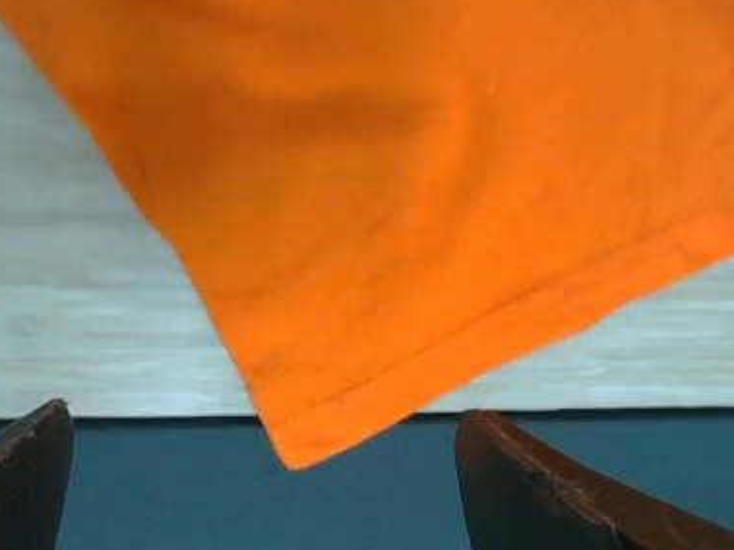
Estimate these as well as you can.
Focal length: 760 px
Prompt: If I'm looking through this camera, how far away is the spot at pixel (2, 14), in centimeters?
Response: Close to 15.4 cm.

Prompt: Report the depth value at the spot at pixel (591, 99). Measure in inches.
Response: The depth is 7.9 in.

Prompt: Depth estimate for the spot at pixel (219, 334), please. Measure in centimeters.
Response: That's 20.9 cm.

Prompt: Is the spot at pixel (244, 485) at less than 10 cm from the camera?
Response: no

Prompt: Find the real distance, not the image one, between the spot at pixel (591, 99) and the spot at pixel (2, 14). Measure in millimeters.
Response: I get 140 mm.

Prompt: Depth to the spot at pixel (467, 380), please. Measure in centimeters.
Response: It's roughly 23.9 cm from the lens.

